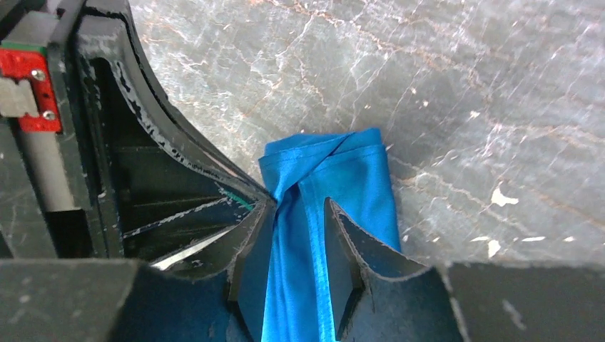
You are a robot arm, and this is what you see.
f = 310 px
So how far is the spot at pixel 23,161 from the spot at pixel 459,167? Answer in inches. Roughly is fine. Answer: Roughly 7 inches in a straight line.
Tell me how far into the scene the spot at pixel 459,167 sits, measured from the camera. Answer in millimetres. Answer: About 165 millimetres from the camera.
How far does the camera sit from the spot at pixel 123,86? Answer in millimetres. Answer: Depth: 84 millimetres.
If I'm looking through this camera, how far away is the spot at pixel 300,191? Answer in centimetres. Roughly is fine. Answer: Roughly 18 centimetres.
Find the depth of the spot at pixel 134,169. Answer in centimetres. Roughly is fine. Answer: 12 centimetres from the camera.
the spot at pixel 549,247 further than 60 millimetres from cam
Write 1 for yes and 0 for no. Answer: 1
